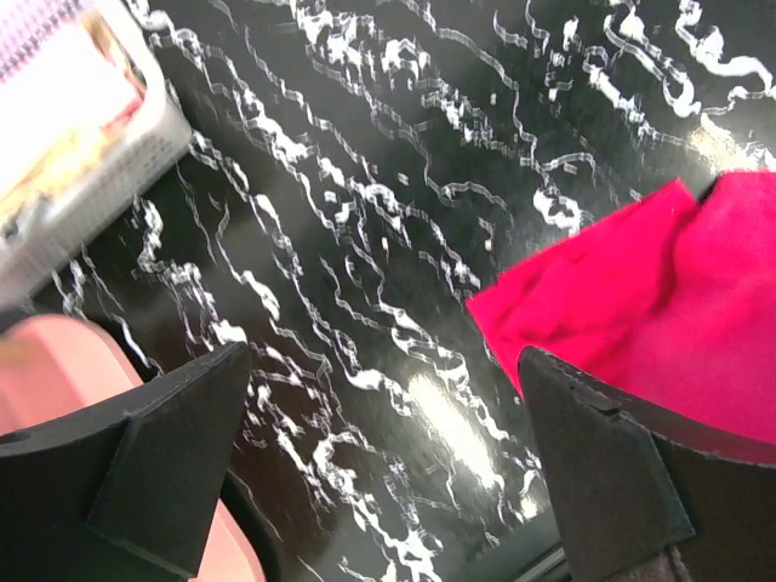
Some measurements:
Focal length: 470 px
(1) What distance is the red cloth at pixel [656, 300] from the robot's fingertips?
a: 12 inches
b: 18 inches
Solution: a
